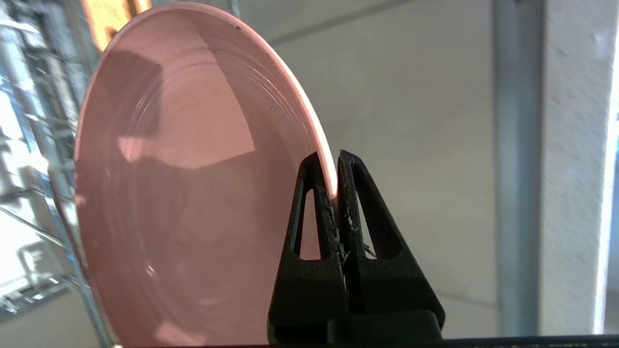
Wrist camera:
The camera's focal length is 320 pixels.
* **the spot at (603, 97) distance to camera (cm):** 20.6
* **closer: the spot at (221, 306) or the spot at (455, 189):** spot at (221, 306)
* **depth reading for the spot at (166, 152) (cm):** 19.1
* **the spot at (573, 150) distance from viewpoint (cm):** 22.5
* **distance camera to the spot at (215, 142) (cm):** 17.3
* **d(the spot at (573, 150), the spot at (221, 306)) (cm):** 26.3
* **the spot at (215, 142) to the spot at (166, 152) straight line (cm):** 4.0
